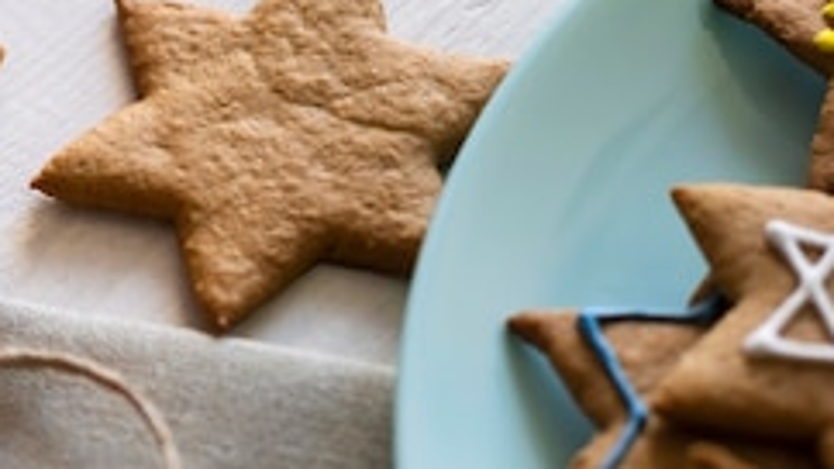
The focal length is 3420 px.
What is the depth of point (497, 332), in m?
0.61
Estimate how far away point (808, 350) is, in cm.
57.8
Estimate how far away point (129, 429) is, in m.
0.63
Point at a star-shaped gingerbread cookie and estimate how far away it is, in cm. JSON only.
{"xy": [277, 132], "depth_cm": 65.4}
